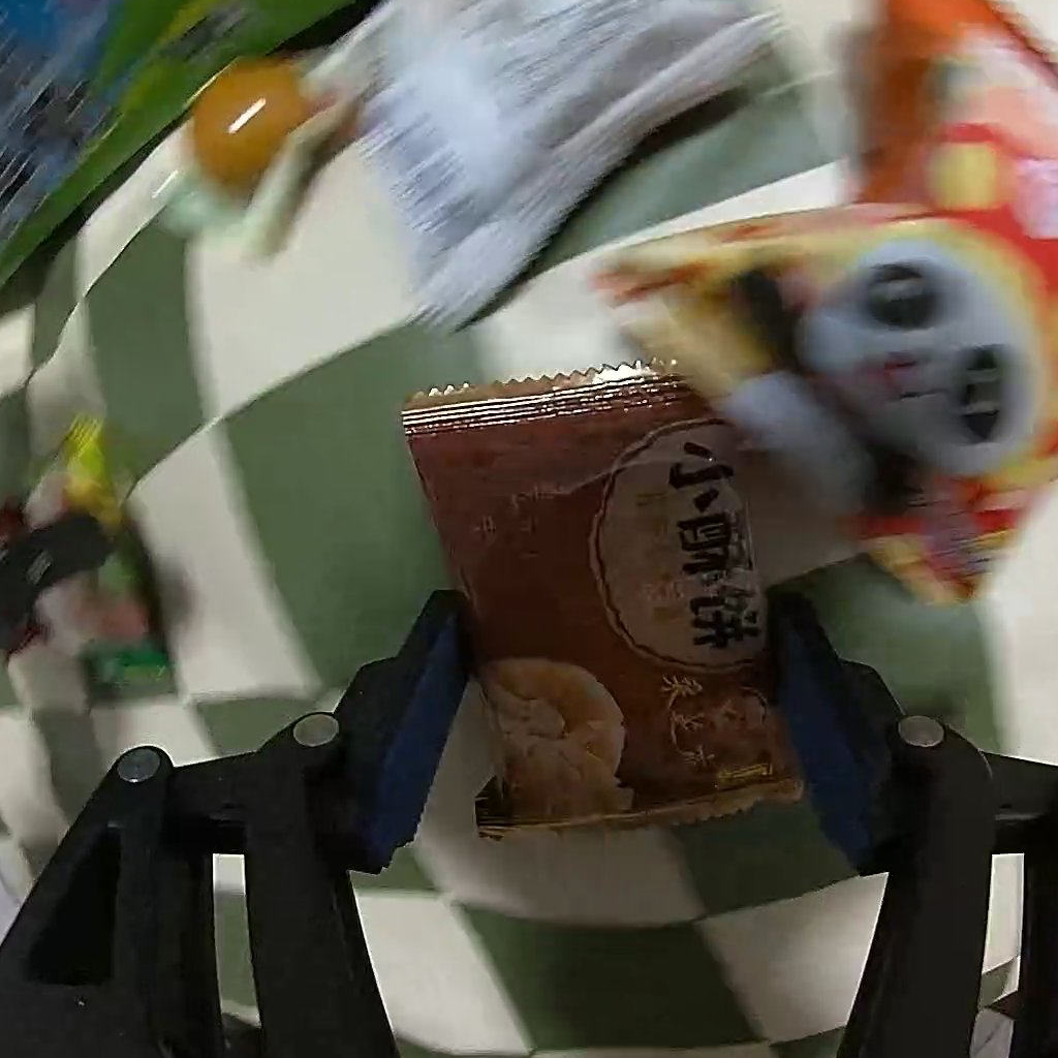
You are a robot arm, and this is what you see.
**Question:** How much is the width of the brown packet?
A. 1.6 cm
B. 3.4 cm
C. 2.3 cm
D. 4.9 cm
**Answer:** D. 4.9 cm

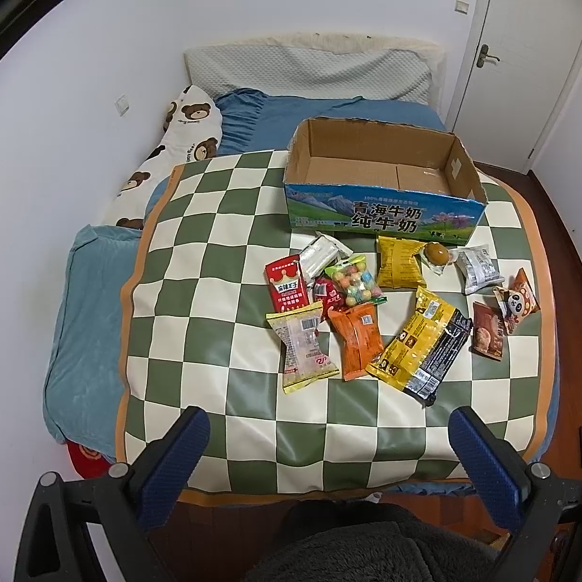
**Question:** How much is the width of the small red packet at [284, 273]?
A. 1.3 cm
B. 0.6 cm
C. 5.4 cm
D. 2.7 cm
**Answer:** C. 5.4 cm

